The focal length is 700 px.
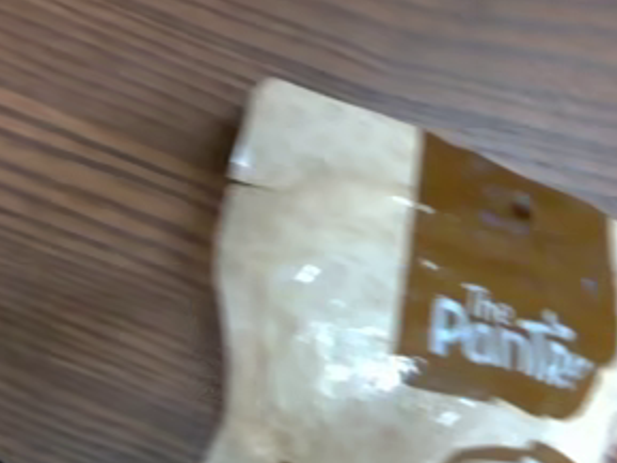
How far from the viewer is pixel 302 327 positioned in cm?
15.6

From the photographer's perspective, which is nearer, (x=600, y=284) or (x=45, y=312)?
(x=600, y=284)

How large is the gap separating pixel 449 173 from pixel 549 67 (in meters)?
0.070

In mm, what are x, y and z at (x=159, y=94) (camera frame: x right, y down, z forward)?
(-45, -41, 212)

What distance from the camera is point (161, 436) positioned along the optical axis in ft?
0.683

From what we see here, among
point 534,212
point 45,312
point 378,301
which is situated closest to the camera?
point 378,301

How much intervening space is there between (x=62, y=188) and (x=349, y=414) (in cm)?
11.2

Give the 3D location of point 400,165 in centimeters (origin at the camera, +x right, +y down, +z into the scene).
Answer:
(2.3, -1.6, 17.1)

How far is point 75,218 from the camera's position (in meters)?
0.209

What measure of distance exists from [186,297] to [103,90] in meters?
0.067

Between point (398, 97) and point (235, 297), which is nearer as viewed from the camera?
point (235, 297)

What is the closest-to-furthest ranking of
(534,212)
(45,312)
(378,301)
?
(378,301)
(534,212)
(45,312)

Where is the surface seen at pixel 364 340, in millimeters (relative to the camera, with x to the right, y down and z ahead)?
(13, 24, 155)

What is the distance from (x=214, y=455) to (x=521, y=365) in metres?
0.098

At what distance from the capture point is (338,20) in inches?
8.48

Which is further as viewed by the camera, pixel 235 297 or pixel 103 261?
pixel 103 261

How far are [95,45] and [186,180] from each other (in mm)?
49

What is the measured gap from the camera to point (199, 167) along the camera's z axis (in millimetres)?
212

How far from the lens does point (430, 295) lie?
0.527 feet

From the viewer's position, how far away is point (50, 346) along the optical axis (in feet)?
0.681

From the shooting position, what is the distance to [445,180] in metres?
0.174

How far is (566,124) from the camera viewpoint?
21.8 cm

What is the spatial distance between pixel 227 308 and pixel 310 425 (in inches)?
1.33
